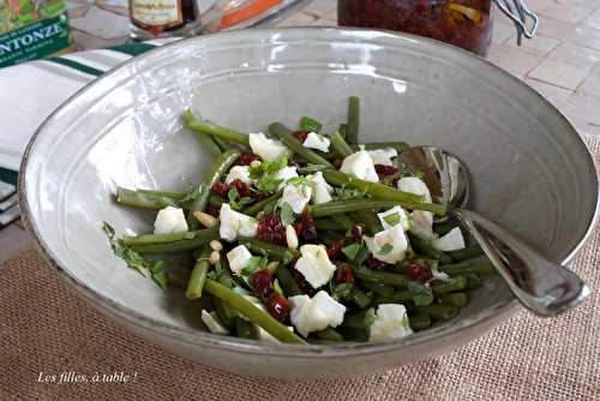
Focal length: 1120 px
Looking at the crumbled cheese @ (x=315, y=312) and point (x=325, y=94), the one further back is point (x=325, y=94).
Taking depth into account, the serving spoon @ (x=497, y=240) and the crumbled cheese @ (x=315, y=312) are 10.1 centimetres apart.
In camera coordinates, the green bean salad has a depth of 64.3 centimetres.
The straight-line distance between point (x=441, y=232) and the green bean salad @ (x=305, y=237) is 8.1 centimetres.
The distance from the camera to the serving spoon is 57.9 centimetres.
In this image, the depth of point (x=27, y=295) is roughly 67.6 centimetres.
